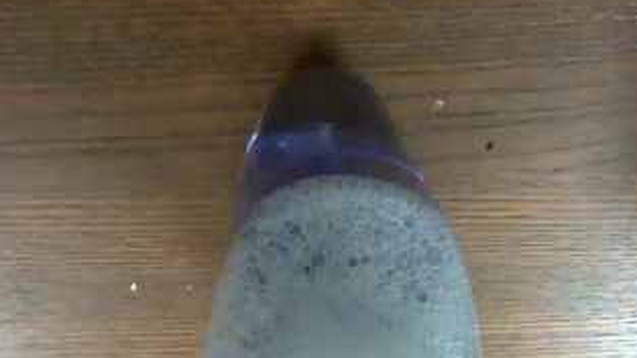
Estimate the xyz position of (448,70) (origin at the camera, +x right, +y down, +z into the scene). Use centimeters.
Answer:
(3.8, -3.2, 19.6)

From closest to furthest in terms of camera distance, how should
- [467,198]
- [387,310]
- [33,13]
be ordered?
[387,310] < [33,13] < [467,198]

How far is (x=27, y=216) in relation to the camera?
20.7 centimetres

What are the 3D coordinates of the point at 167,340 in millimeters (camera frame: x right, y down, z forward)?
(-51, 55, 223)

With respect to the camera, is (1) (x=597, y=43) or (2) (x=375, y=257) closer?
(2) (x=375, y=257)

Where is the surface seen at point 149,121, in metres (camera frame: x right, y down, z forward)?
(-0.049, -0.017, 0.198)

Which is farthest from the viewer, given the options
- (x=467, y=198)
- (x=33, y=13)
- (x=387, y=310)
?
(x=467, y=198)

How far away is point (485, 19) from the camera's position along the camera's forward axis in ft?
0.63

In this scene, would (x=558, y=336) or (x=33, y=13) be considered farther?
(x=558, y=336)

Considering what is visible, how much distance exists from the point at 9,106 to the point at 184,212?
0.06 meters

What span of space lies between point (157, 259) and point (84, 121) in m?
0.05

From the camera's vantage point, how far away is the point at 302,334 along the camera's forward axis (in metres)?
0.09

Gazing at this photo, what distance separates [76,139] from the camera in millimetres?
199

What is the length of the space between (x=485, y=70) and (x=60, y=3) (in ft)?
0.40

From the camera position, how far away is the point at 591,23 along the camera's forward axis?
0.19 meters

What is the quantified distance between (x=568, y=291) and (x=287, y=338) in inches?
6.38

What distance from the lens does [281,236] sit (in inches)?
3.69

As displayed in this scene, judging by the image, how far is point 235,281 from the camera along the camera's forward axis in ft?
0.32

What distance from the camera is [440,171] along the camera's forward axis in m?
0.21

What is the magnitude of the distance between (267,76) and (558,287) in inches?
4.75

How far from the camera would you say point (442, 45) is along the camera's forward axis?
19.4cm

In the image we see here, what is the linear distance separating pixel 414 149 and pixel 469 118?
1.9 centimetres
